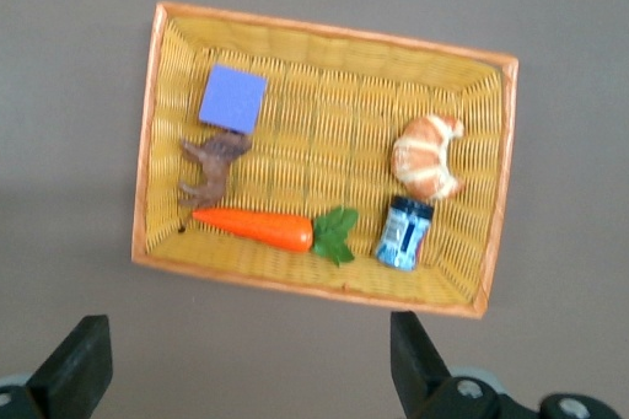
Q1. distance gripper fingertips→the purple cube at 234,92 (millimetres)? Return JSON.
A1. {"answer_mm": 359}

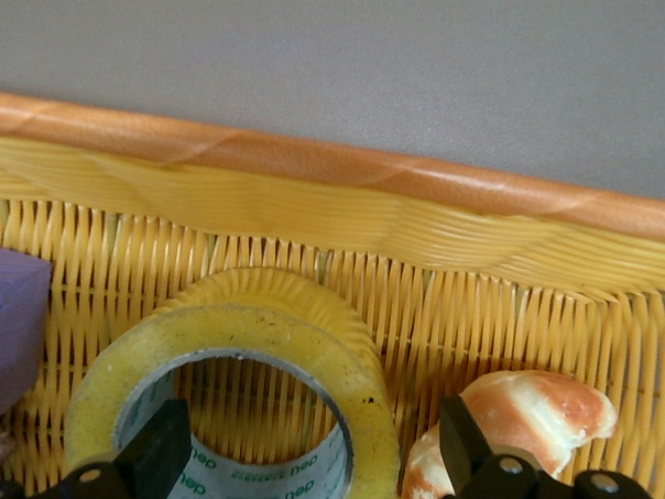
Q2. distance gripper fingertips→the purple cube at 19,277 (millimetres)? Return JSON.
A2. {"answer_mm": 120}

